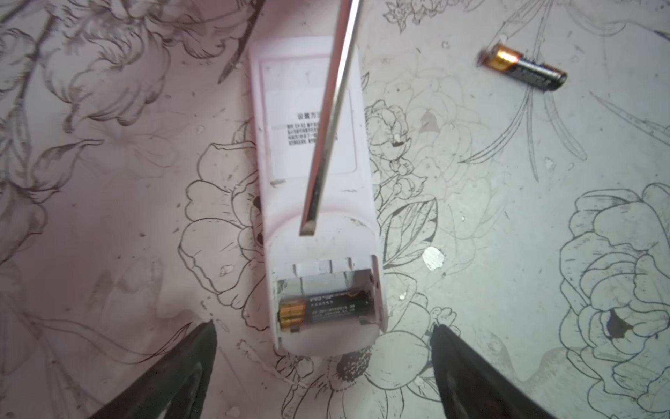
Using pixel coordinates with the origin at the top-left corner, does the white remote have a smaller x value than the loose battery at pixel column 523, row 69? Yes
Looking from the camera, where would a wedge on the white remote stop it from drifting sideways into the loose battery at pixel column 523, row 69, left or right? Right
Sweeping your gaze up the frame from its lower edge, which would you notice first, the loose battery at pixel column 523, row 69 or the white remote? The white remote
